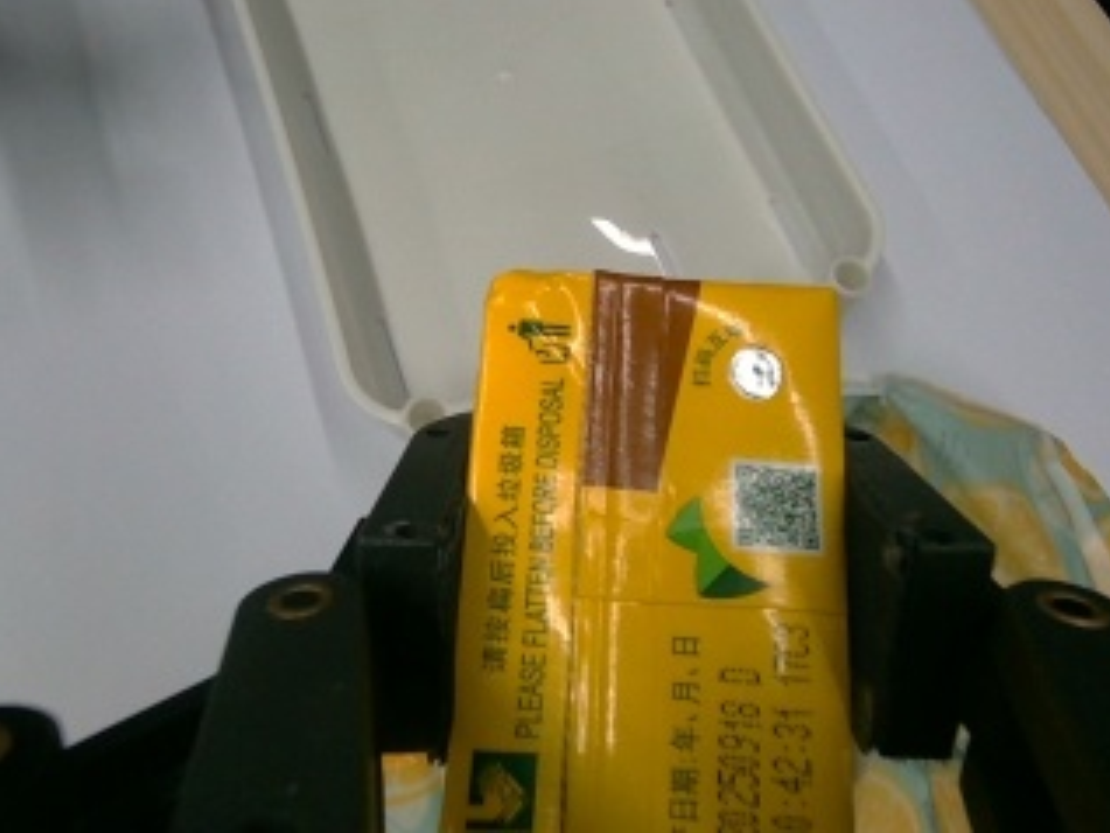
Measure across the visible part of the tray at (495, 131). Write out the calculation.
Actual size ≈ 21.6 cm
Edge pixels: (274, 222), (787, 67)
Apparent size = √((787 - 274)² + (222 - 67)²) = 536 px
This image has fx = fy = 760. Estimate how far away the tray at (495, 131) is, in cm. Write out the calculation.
Depth = focal length × actual size / apparent size = 760 × 21.6 / 536 = 30.6 cm
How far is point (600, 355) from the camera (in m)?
0.09
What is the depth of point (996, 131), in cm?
34.0
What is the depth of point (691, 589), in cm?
7.9
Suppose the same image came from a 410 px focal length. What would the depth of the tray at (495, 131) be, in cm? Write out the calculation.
Depth = focal length × actual size / apparent size = 410 × 21.6 / 536 = 16.5 cm
